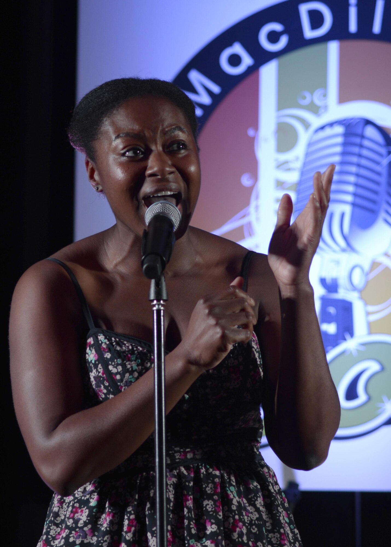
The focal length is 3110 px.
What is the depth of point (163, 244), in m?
3.834
